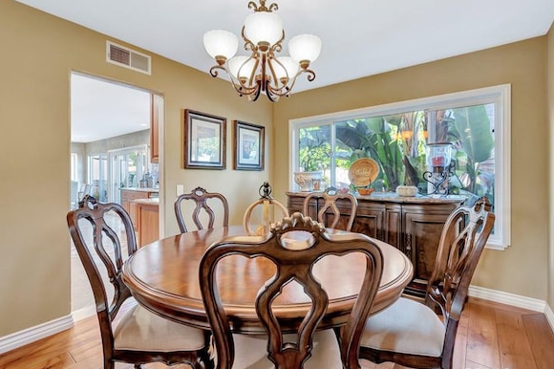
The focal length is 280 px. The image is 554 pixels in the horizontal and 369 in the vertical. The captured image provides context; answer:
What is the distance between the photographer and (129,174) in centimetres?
805

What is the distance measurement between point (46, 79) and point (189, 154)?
4.29 feet

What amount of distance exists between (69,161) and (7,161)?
1.20 feet

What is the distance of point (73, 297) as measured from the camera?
2.72 m

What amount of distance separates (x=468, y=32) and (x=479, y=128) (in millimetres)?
927

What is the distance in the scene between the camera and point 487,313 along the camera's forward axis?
94.7 inches

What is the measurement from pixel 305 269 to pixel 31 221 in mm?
2233

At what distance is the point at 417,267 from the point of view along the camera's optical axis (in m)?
2.55

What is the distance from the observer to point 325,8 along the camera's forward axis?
6.50 feet

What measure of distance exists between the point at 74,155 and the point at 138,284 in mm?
10939

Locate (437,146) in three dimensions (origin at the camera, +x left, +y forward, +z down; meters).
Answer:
(-1.60, 2.77, -0.38)

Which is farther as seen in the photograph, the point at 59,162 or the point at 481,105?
the point at 481,105

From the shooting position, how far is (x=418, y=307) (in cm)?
148

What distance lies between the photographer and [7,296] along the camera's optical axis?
77.6 inches

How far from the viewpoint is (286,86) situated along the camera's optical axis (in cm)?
199

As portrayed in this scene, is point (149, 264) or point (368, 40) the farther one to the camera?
point (368, 40)

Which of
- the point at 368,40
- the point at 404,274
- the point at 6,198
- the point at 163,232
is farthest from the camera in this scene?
the point at 163,232

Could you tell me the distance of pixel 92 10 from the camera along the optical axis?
2.05 metres

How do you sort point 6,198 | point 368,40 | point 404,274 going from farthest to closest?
point 368,40, point 6,198, point 404,274

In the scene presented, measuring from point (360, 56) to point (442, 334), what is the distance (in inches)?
96.8

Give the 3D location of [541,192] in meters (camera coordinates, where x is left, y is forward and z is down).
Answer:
(-2.25, 2.37, 0.07)

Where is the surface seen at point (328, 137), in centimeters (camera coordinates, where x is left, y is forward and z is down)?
(-69, 379, -64)

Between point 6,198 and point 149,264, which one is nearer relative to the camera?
point 149,264
